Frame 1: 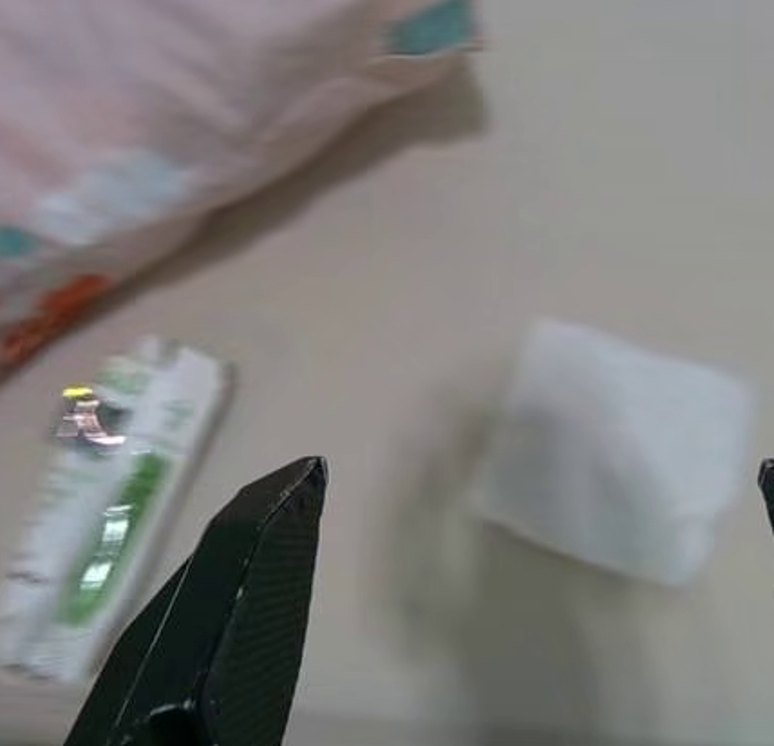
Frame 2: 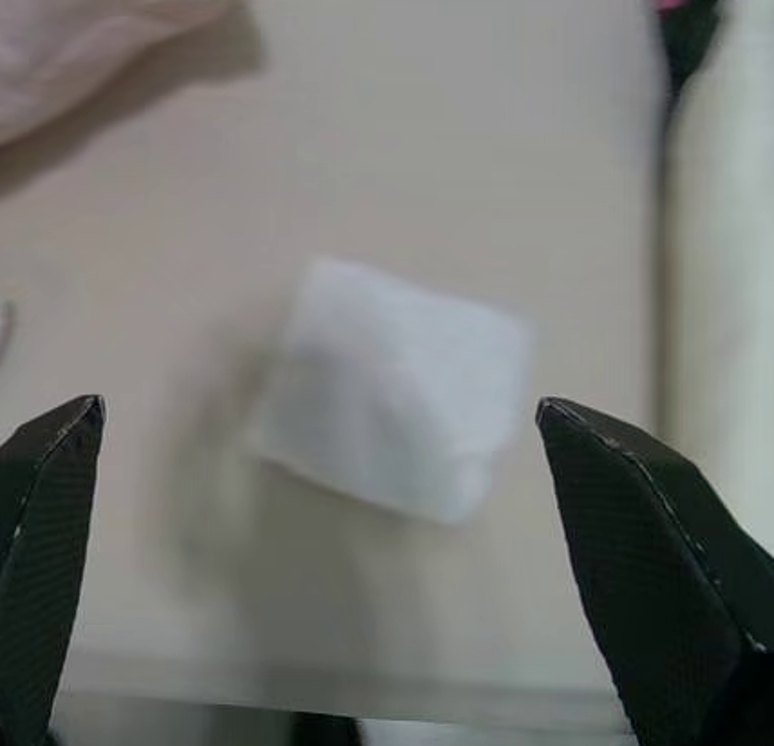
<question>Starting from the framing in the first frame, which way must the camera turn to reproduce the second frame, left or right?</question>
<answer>right</answer>
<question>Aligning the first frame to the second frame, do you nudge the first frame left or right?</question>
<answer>left</answer>
